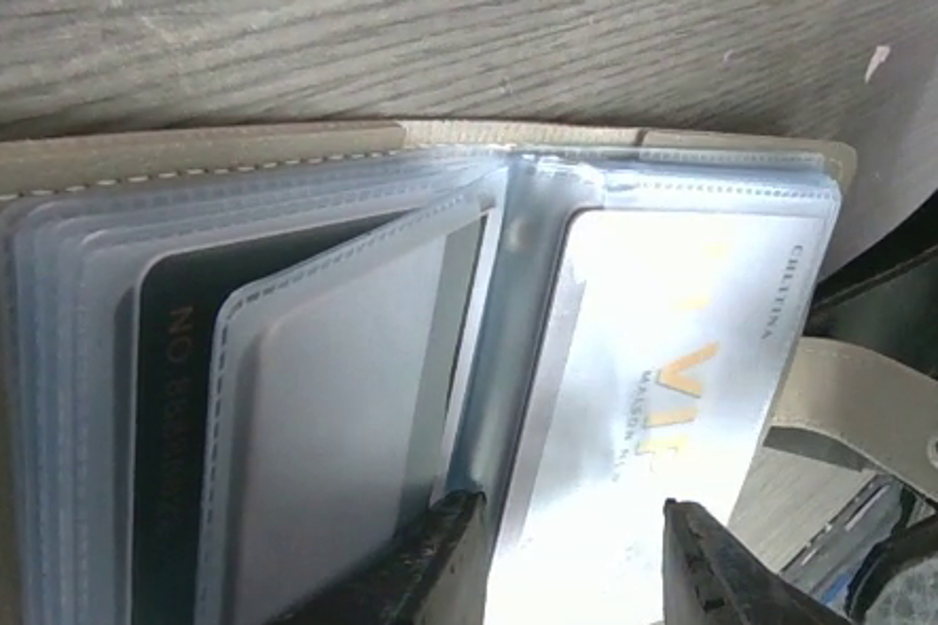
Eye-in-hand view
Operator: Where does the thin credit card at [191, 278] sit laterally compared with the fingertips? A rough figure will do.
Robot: Left by 3 cm
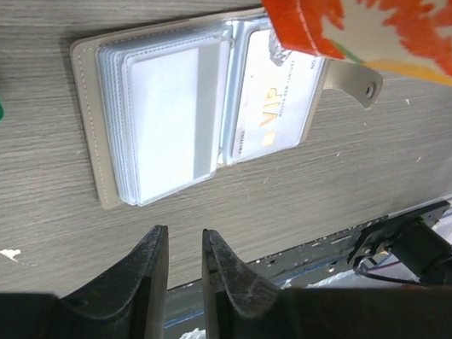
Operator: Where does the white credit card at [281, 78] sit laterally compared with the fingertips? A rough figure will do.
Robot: Right by 6 cm
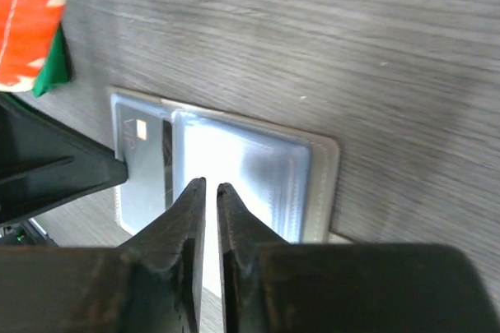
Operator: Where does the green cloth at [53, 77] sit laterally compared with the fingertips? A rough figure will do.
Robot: Left by 11 cm
